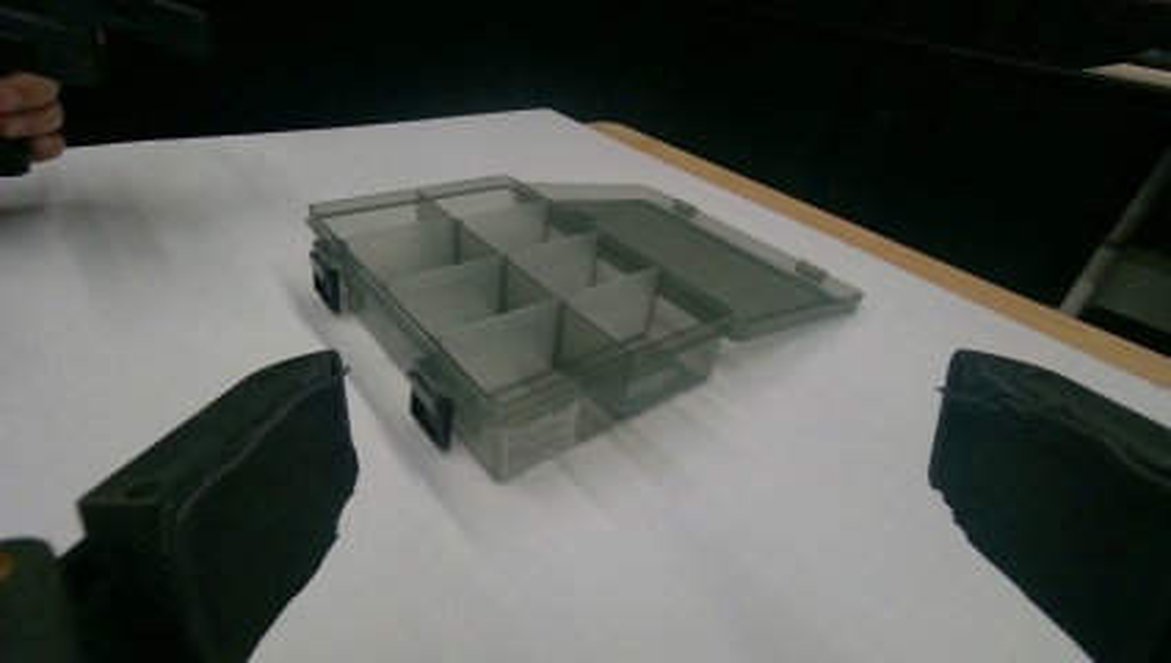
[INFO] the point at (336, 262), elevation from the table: 3.1 cm
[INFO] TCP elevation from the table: 11.5 cm
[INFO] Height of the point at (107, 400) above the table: 0.0 cm
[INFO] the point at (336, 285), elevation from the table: 1.9 cm
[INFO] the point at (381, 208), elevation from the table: 3.6 cm
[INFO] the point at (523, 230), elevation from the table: 2.7 cm
